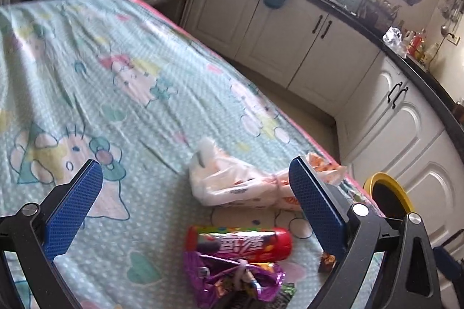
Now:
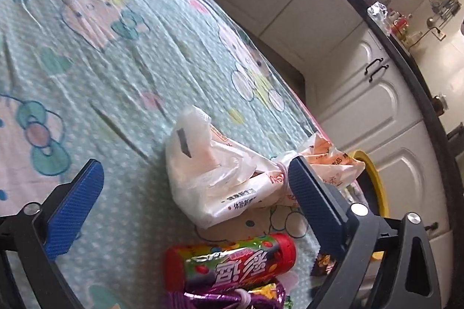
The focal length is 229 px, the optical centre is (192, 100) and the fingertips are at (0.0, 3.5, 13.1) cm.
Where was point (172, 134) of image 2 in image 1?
[193, 156]
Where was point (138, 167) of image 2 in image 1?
[171, 178]
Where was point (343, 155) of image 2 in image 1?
[327, 166]
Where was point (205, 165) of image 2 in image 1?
[213, 171]
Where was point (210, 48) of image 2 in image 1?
[223, 100]
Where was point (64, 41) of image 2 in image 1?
[118, 100]
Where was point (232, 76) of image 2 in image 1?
[241, 119]
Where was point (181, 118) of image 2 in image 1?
[197, 145]
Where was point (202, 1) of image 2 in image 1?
[218, 64]
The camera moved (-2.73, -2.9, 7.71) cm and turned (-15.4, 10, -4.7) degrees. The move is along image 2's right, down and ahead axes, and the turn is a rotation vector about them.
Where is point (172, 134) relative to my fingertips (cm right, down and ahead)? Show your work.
In image 1: (193, 156)
Lens distortion: small
Without the rotation = (193, 156) rotated by (15.4, -10, 4.7) degrees = (151, 92)
Parallax in y = 92 - 134 = -42 px
Pixels from centre = 92 - 100 = -8 px
Depth = (focal length * move down - pixels from centre * move ahead) / parallax = (229 * (-2.9) - (-8) * 7.71) / (-42) = (-664.1 - (-61.68)) / (-42) = -602.42 / (-42) = 14.3 cm
Right of the camera = (x - centre x) * depth / focal length = (172 - 192) * 14.3 / 229 = -1.2 cm
Down from the camera = (y - centre y) * depth / focal length = (134 - 100) * 14.3 / 229 = 2.1 cm
From the fingertips = (right, down, depth) - fingertips = (-1.2, 2.1, 14.3) - (0.0, 3.5, 13.1) = (-1.2, -1.4, 1.2) cm
If I closed now, would that point be between the fingertips? no
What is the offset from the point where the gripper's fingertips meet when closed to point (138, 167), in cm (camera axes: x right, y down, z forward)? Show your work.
In image 1: (171, 178)
Lens distortion: small
Without the rotation = (171, 178) rotated by (15.4, -10, 4.7) degrees = (128, 111)
Parallax in y = 111 - 167 = -56 px
Pixels from centre = 111 - 100 = 11 px
Depth = (focal length * move down - pixels from centre * move ahead) / parallax = (229 * (-2.9) - 11 * 7.71) / (-56) = (-664.1 - 84.81) / (-56) = -748.91 / (-56) = 13.4 cm
Right of the camera: about -3.3 cm
Down from the camera: about 4.1 cm
From the fingertips = (right, down, depth) - fingertips = (-3.3, 4.1, 13.4) - (0.0, 3.5, 13.1) = (-3.3, 0.6, 0.3) cm
If I closed now, would that point be between the fingertips? maybe
